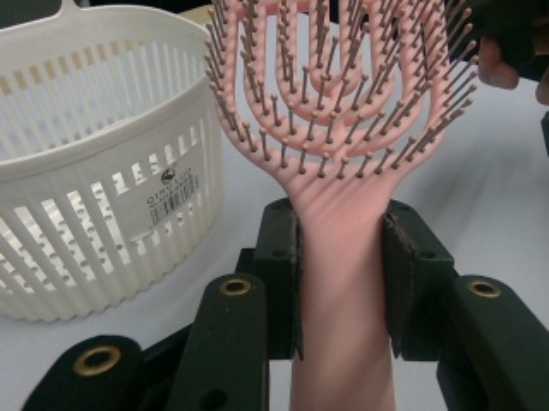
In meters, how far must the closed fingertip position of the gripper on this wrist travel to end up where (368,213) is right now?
0.03

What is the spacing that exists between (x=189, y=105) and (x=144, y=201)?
4.5 centimetres

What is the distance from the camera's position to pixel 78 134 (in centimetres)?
24.6

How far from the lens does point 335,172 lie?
0.287 ft

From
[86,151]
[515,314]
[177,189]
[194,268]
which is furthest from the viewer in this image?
[194,268]

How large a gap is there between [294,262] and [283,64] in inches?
1.90

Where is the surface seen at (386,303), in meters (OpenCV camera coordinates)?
(0.026, 0.023, 0.085)

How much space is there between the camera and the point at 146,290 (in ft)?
0.68

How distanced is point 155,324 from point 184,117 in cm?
10.6

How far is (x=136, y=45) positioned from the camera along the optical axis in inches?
9.43

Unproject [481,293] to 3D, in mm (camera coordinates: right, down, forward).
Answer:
(39, 16, 66)

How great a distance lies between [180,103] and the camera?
0.15 meters

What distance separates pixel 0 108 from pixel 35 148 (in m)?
0.03

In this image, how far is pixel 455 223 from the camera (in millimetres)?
252

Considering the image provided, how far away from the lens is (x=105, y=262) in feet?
0.57

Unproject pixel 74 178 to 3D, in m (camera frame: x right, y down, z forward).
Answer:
(-0.070, -0.009, 0.136)

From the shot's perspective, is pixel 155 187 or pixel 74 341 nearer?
pixel 155 187

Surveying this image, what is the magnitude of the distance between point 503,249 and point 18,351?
0.28 metres

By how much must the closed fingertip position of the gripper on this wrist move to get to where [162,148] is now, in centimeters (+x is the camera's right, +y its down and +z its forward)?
(-6.5, -3.1, 4.5)

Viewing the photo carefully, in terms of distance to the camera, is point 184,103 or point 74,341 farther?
point 74,341

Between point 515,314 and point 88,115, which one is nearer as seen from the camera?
point 515,314

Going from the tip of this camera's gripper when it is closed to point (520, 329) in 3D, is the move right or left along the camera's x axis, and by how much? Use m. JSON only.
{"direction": "right", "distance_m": 0.021}

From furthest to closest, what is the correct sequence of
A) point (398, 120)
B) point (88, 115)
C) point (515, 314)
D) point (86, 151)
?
point (88, 115) → point (86, 151) → point (398, 120) → point (515, 314)

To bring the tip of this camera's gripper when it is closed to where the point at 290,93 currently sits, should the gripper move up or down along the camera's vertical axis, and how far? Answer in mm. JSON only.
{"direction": "up", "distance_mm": 35}

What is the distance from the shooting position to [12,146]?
214 millimetres

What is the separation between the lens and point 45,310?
0.591 feet
